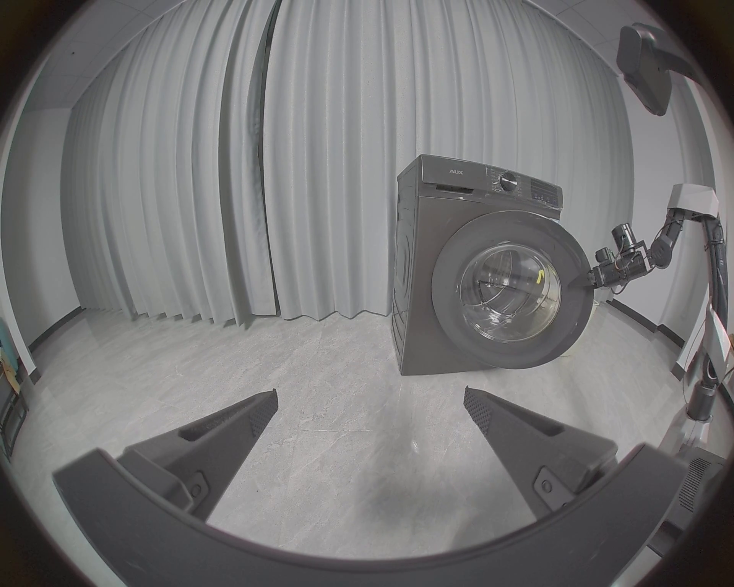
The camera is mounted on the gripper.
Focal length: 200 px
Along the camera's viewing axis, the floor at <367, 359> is 93.9cm out.
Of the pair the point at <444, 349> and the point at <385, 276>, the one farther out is the point at <385, 276>.
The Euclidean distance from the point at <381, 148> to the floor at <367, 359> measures 107.4cm.
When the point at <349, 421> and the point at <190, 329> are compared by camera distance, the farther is the point at <190, 329>.
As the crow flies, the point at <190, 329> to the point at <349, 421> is 125.3cm.
